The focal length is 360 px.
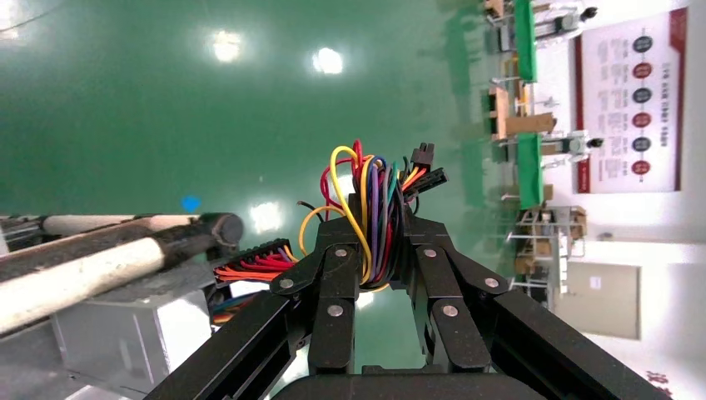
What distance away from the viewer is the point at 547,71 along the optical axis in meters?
3.786

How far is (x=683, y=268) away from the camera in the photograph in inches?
149.36

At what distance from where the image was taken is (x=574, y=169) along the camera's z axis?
4.008m

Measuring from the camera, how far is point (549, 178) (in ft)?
13.606

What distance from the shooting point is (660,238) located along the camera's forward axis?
3.822m
